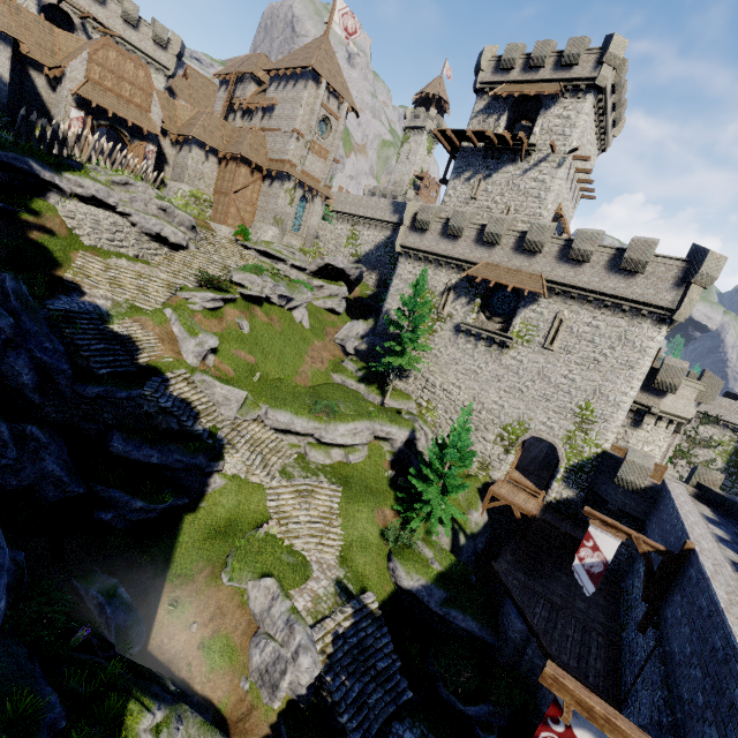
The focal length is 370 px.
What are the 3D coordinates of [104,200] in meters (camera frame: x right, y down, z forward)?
(-16.67, -10.64, 23.25)

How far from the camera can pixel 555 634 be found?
16.8 meters

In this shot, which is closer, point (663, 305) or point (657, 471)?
point (663, 305)

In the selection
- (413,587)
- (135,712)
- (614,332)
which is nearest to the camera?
(135,712)

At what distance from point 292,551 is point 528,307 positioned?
71.1ft

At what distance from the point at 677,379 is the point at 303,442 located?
24891 millimetres

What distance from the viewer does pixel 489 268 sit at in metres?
27.1

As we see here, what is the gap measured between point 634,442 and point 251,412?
87.6 ft

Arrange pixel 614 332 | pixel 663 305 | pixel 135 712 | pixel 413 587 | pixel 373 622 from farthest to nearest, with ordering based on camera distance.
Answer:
pixel 614 332 > pixel 663 305 > pixel 413 587 > pixel 373 622 > pixel 135 712

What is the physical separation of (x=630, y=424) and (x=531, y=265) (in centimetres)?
1361

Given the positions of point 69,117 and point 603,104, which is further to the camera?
point 603,104

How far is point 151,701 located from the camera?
34.4 feet

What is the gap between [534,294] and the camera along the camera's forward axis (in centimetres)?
2595

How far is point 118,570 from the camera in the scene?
1514 centimetres

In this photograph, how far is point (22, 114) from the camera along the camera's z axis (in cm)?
2050

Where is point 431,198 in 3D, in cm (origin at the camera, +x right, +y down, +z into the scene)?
(1279, -3463, 7512)

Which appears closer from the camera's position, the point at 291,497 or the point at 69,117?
the point at 291,497

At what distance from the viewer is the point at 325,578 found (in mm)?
17266

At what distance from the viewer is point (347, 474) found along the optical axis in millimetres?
22812

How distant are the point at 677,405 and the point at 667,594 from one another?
1700cm

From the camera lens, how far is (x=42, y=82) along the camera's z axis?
27141mm

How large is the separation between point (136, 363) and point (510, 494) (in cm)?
2406

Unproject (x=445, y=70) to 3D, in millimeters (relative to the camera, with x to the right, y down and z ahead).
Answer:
(14937, -58062, 71875)
